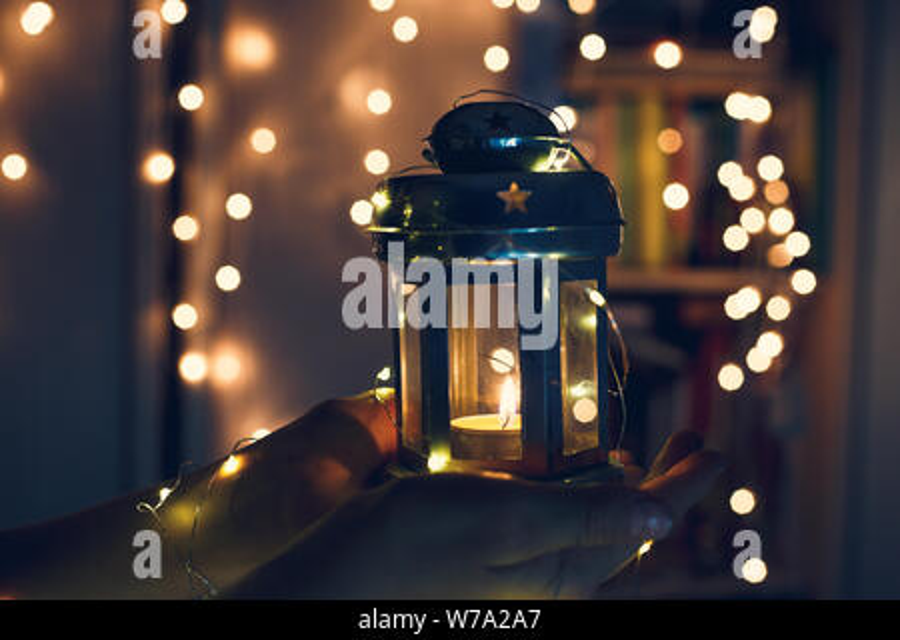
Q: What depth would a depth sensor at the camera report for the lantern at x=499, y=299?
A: 49.4 cm
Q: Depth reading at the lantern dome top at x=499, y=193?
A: 45.0 cm
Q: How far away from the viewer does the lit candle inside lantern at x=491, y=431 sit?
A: 48.4 cm
